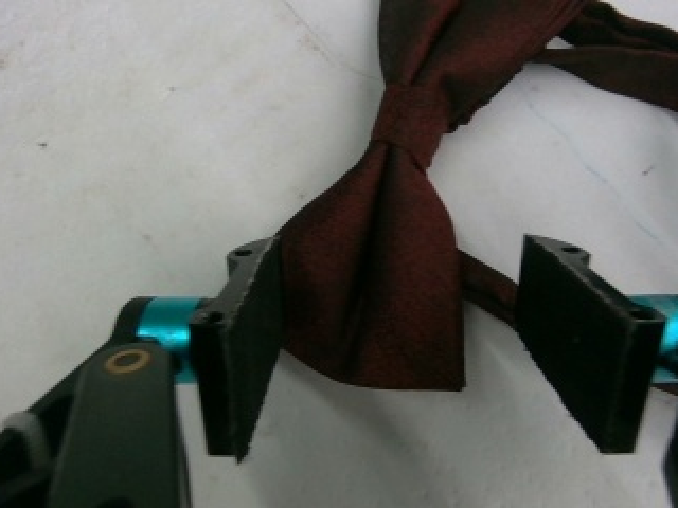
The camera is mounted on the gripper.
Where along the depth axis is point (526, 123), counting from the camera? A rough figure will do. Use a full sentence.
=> In this image, the depth of point (526, 123) is roughly 127 millimeters.
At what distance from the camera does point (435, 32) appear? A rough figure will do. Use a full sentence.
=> The estimated depth of point (435, 32) from the camera is 112 millimeters.
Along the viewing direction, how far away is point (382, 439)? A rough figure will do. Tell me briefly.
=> The distance from the camera to point (382, 439) is 108 millimeters.
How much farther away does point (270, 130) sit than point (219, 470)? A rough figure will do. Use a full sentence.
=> Compared with point (219, 470), point (270, 130) is farther from the lens by 22 millimeters.
